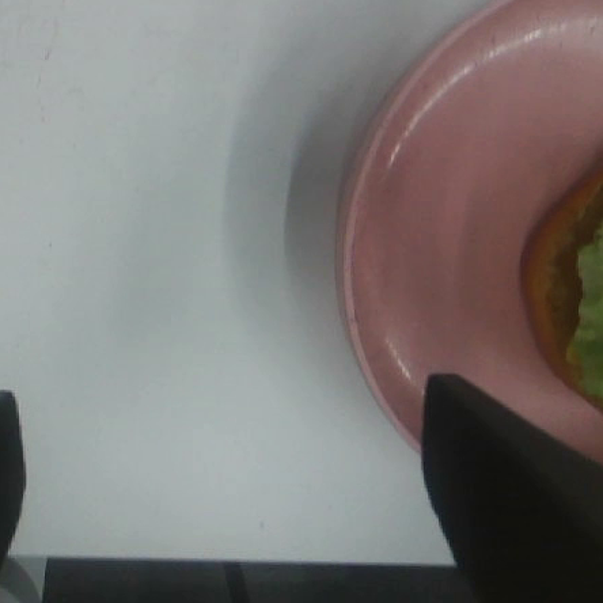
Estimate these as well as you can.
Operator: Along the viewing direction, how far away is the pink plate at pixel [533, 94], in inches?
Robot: 10.5 inches
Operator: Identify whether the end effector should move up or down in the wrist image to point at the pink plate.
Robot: up
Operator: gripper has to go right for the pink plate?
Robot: yes
